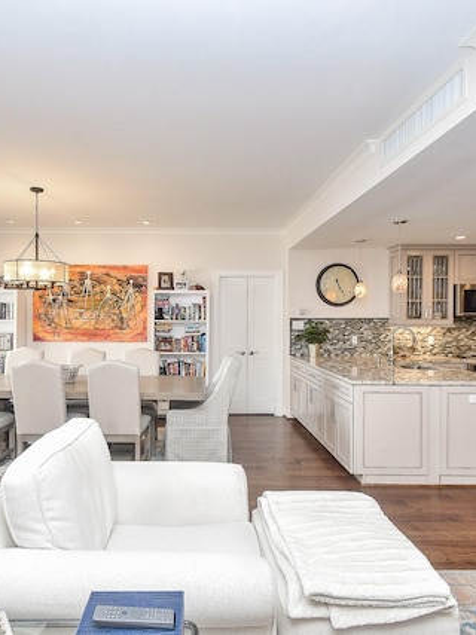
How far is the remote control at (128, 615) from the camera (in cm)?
107.4
